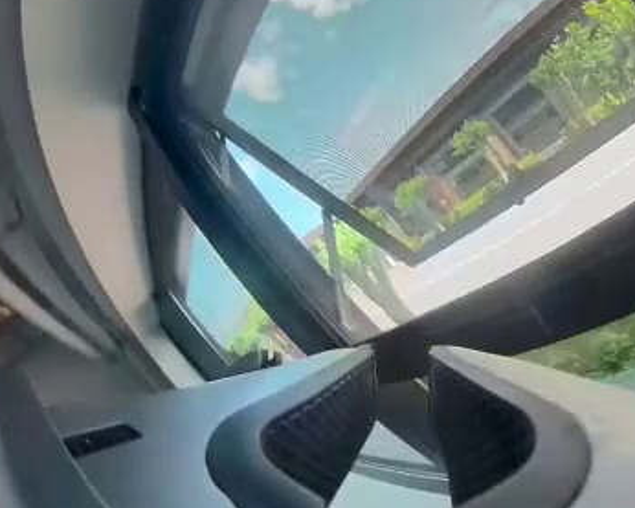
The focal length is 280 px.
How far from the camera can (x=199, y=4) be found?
39.6cm

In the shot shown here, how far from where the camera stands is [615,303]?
193 mm

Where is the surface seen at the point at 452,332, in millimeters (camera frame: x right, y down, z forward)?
(182, 117, 354)

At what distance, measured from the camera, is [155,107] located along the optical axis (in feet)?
1.89

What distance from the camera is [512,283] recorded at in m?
0.27

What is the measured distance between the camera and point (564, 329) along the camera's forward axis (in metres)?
0.25

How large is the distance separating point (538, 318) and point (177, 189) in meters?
0.71

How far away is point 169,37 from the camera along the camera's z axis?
45.3 centimetres

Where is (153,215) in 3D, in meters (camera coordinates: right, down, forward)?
(-0.695, -0.141, 1.143)

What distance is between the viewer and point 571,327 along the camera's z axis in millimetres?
238

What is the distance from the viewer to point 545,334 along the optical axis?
0.865 ft

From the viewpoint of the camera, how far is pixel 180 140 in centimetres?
59.2

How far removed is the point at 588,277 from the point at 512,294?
0.09 m

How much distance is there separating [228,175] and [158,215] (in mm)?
700

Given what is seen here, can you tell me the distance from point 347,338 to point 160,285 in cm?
172.4

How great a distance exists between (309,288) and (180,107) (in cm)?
50.1

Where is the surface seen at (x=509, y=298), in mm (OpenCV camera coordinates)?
(224, 61, 279)
